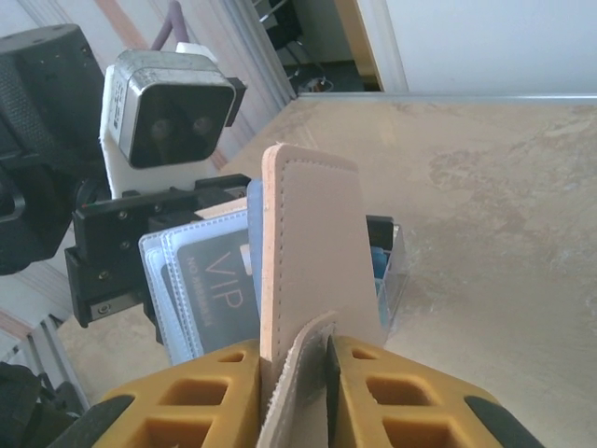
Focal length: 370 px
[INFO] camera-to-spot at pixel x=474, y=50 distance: 64.5 centimeters
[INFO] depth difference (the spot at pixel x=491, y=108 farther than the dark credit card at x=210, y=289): 45.2 centimeters
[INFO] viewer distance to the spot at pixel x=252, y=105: 90.3 centimeters
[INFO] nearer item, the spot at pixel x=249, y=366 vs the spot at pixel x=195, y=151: the spot at pixel x=249, y=366
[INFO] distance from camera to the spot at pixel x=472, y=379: 32.9 centimeters
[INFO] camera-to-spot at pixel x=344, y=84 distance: 262.4 centimeters
